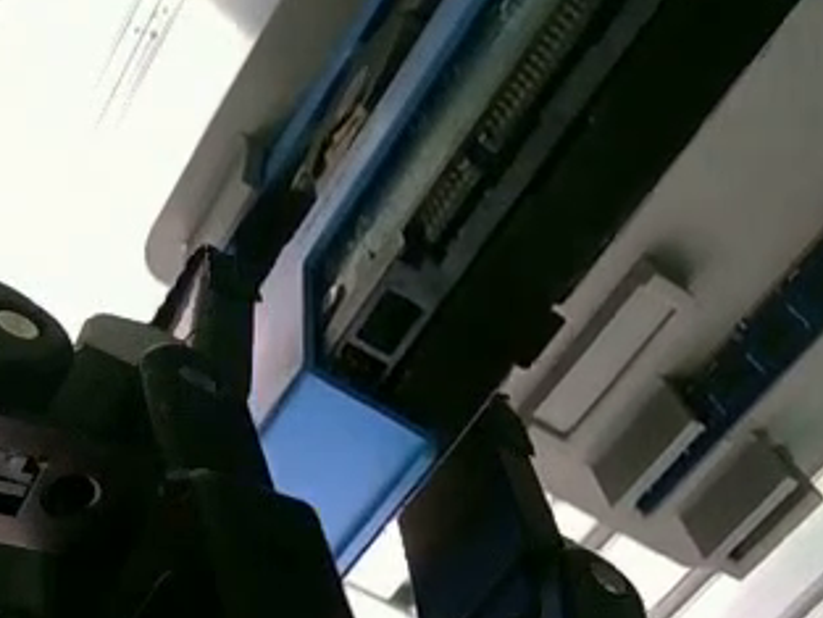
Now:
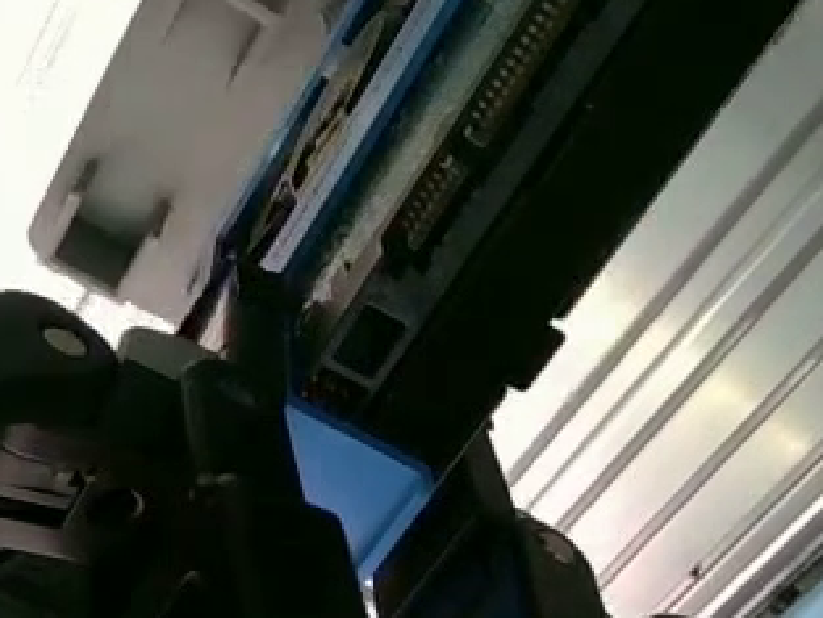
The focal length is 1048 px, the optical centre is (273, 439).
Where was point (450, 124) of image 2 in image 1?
moved
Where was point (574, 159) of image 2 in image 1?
moved
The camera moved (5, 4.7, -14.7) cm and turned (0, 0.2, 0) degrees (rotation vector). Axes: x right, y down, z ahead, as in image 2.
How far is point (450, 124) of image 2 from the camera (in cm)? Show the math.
Same point in image 1: it moved, so can't triangulate
Depth by eye ≈ 12.2 cm
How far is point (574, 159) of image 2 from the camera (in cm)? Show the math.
Same point in image 1: it moved, so can't triangulate
Depth by eye ≈ 11.6 cm
